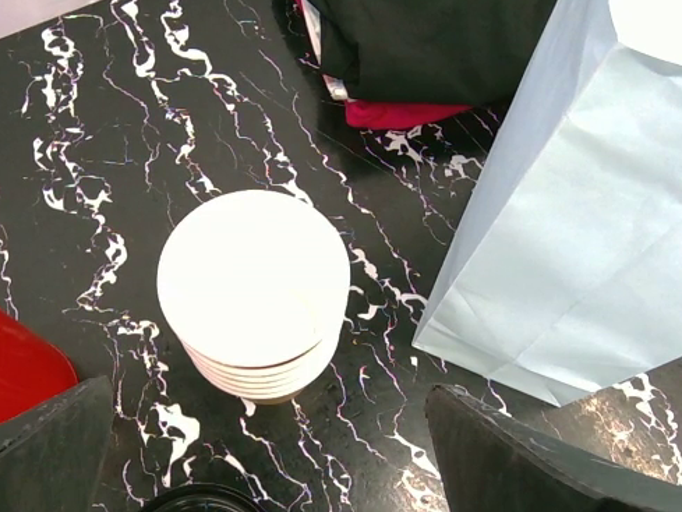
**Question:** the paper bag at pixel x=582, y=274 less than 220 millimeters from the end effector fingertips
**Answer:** Yes.

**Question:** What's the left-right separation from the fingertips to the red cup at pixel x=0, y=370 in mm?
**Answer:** Left: 145 millimeters.

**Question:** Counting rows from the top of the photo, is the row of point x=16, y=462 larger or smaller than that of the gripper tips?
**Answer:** Larger.

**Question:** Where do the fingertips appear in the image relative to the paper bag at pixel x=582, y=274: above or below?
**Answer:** Below.

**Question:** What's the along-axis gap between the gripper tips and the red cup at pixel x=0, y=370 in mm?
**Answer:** 84 millimeters.

